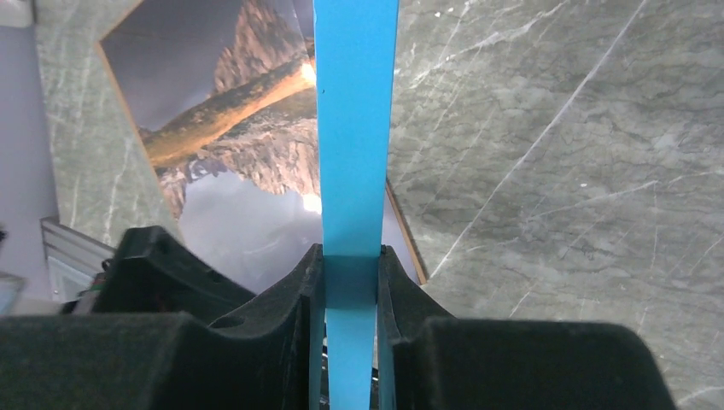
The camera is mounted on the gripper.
Question: Along the viewing direction, how far away is the surface at (127, 18)?
Answer: Approximately 0.437 metres.

Question: Based on this photo, what's the distance between the surface at (127, 18) and the surface at (698, 82)?
Answer: Approximately 0.561 metres.

Question: Depth reading at the surface at (574, 149)?
Answer: Approximately 0.285 metres.

Question: Where along the depth axis is the surface at (341, 38), counting from the camera?
Answer: Approximately 0.091 metres.

Question: Estimate the camera's range to the surface at (569, 120).
Answer: Approximately 0.282 metres.

Question: distance from camera to the surface at (66, 281)?
Answer: Approximately 0.641 metres.

Question: Between the surface at (698, 82) and the surface at (278, 86), which is at greater depth?
Answer: The surface at (278, 86).

